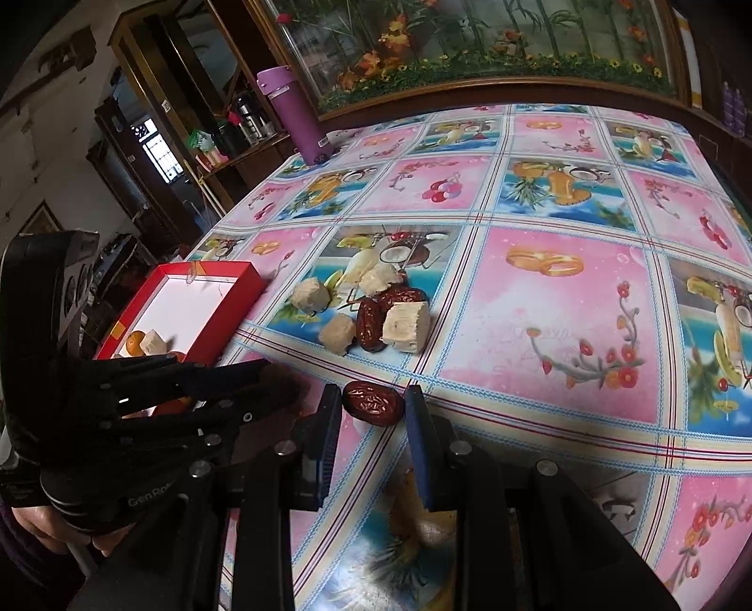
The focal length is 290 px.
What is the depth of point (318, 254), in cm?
26.0
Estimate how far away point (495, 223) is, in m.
0.199
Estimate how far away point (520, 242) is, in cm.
17.8
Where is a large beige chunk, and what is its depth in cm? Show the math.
Pixel: (408, 321)
Edge pixels: (402, 351), (410, 302)
Apparent size = √((410 − 402)² + (351 − 302)²) = 50 px
Real size ≈ 2.5 cm
Depth = focal length × real size / apparent size = 290 × 2.5 / 50 = 14.5 cm
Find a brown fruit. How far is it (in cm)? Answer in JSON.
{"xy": [374, 403], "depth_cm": 11.5}
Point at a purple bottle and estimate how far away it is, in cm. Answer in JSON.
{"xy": [278, 83], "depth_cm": 36.0}
